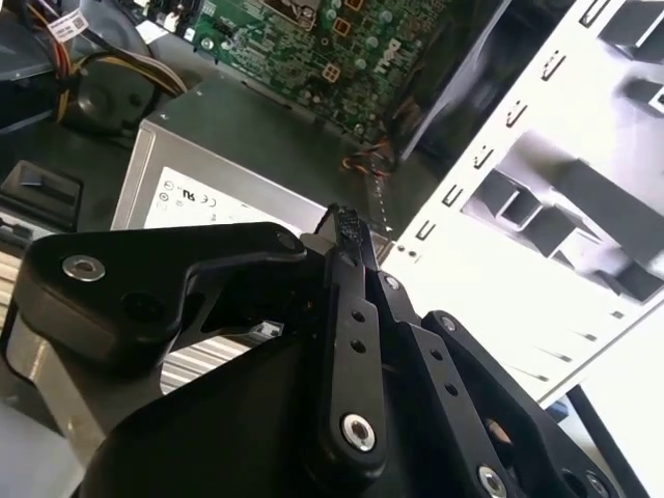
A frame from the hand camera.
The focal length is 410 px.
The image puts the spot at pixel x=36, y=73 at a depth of 26.4cm.
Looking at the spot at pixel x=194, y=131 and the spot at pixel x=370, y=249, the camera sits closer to the spot at pixel x=370, y=249.
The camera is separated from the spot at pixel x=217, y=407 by 6.4cm.
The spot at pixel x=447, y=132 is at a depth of 19.8cm.
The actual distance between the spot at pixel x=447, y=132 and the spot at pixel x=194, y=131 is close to 12.8cm.
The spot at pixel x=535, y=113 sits 17.6cm from the camera.
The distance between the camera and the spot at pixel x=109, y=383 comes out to 6.6cm.
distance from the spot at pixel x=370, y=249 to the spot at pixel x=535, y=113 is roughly 10.3cm
